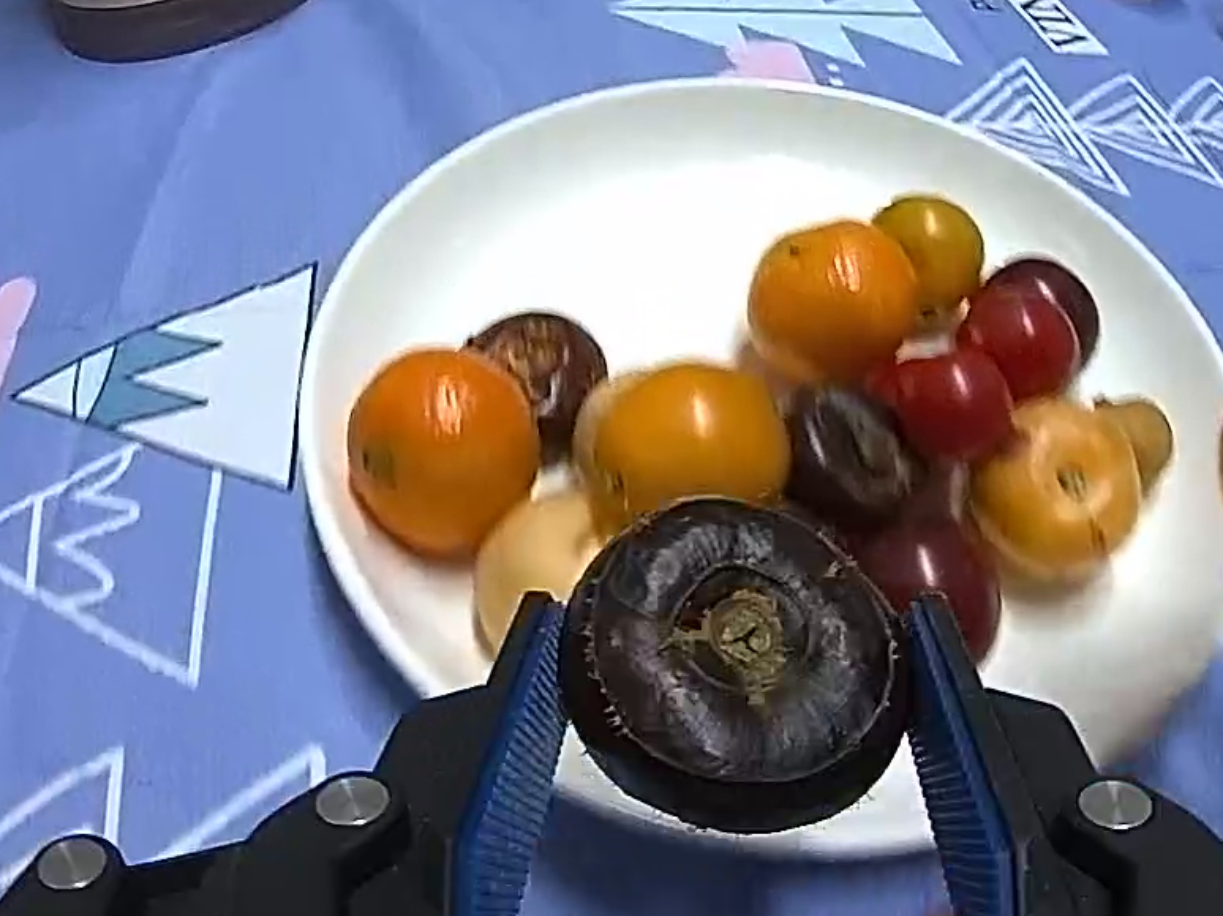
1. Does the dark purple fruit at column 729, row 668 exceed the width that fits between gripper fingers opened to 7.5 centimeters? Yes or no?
no
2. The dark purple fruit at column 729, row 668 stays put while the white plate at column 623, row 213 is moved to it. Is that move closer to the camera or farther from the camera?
closer
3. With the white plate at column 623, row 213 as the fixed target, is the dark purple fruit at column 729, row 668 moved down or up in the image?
up
